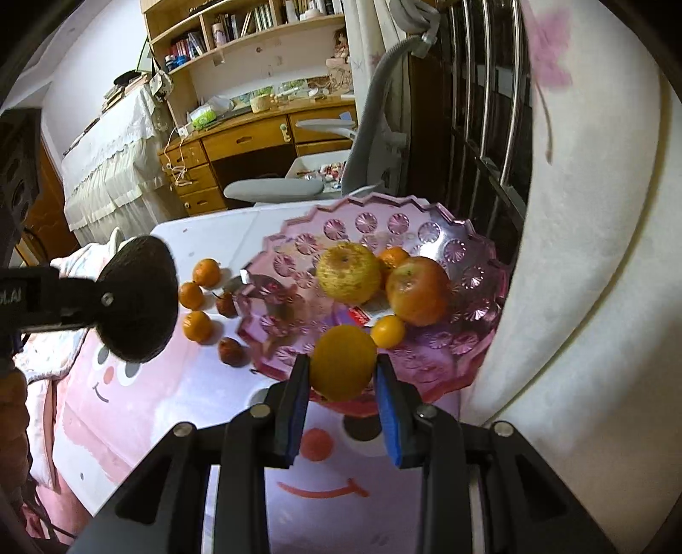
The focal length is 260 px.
Question: How wide does the red apple at x=420, y=289 measure?
Answer: 6.5cm

Question: Does the yellow apple at x=348, y=272 measure less than 3.8cm from side to side? Yes or no?
Answer: no

Question: Checking: how far is the small orange at x=343, y=362 from my camera right now?
Answer: 10.7cm

Question: What's the camera depth reading for the yellow apple at x=348, y=272?
Answer: 26.0cm

Question: Depth check: which is nearer the camera, the red label at x=359, y=316 or the red apple at x=420, y=289?
Answer: the red apple

